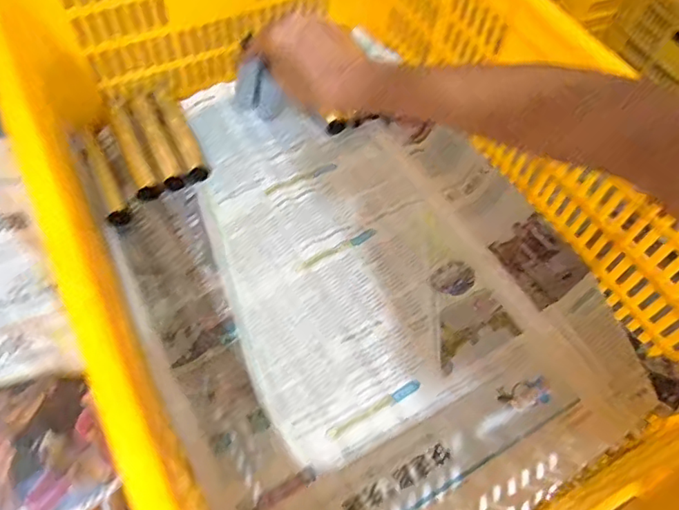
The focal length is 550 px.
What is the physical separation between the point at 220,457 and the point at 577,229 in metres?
0.382

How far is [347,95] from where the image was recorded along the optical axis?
0.444 m

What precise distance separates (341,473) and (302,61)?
333 mm

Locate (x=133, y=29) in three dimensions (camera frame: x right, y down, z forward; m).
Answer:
(-0.216, -0.237, 0.575)

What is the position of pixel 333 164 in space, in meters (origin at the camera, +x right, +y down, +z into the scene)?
(-0.007, -0.099, 0.602)

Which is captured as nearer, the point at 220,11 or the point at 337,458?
the point at 337,458

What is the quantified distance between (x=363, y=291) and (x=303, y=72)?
0.682 ft

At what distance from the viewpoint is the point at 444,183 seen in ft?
1.980

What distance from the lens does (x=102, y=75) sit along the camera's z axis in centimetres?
59.6

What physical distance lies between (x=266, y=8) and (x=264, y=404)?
43.8 cm

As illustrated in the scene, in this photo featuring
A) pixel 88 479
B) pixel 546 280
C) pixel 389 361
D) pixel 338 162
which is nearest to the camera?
pixel 88 479

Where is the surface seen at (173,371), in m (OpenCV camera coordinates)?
(-0.144, 0.101, 0.481)

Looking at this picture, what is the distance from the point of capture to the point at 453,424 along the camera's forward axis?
1.546 feet

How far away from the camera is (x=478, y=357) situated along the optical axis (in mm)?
500

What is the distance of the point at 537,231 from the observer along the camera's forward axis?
555mm

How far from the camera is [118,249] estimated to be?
53.9 cm

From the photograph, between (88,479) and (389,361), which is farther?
(389,361)

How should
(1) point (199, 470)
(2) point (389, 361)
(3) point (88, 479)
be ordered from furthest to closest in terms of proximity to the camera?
(2) point (389, 361) > (1) point (199, 470) > (3) point (88, 479)

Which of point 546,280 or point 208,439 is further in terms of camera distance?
point 546,280

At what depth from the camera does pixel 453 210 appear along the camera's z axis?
58.8 centimetres

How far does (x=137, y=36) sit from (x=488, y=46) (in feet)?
1.196

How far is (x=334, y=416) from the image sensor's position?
46.5cm

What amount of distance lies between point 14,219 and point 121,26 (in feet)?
0.979
